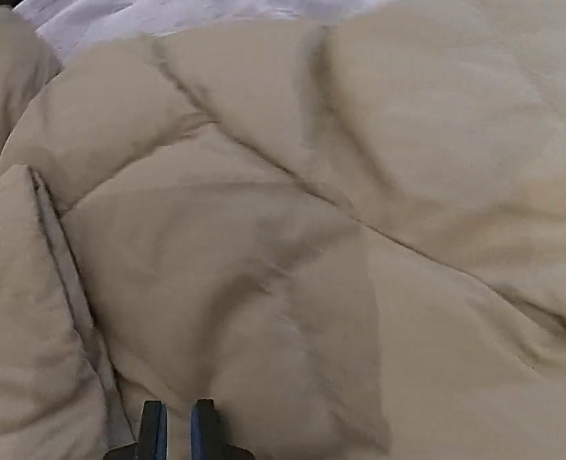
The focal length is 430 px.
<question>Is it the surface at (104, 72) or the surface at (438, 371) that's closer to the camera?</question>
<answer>The surface at (438, 371) is nearer the lens.</answer>
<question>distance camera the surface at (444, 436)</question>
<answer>Estimated at 10.0 centimeters.</answer>
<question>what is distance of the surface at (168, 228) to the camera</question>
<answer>It's roughly 13.8 centimeters from the lens.</answer>
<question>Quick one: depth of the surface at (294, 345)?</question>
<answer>Its depth is about 11.9 centimeters.</answer>
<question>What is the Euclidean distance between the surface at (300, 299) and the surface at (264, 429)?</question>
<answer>3.9 centimeters or so.</answer>
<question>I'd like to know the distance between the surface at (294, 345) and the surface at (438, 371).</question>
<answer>I'd say 4.3 centimeters.</answer>
